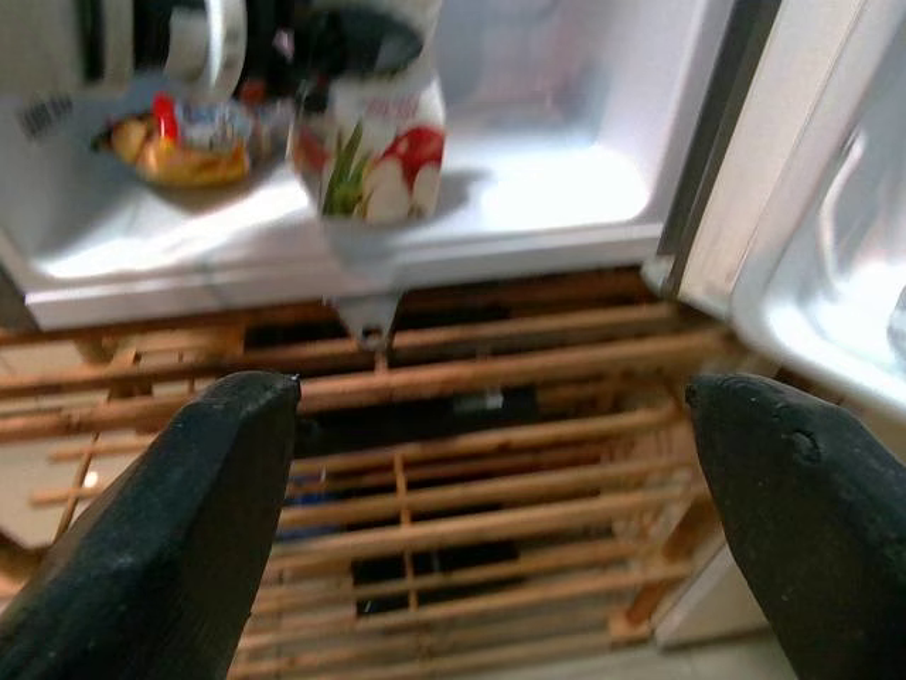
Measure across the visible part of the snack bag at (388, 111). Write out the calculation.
True size ≈ 7.4 cm
Edges: (300, 111), (443, 111)
Size in pixels = 443 − 300 = 143 px
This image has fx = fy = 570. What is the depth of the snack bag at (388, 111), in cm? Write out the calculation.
Depth = focal length × true size ÷ size in pixels = 570 × 7.4 ÷ 143 = 29.5 cm
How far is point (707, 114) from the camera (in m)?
0.283
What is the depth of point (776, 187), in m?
0.219
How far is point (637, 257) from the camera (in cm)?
36.3
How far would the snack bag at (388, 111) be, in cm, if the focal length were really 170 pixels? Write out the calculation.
Depth = focal length × true size ÷ size in pixels = 170 × 7.4 ÷ 143 = 8.8 cm
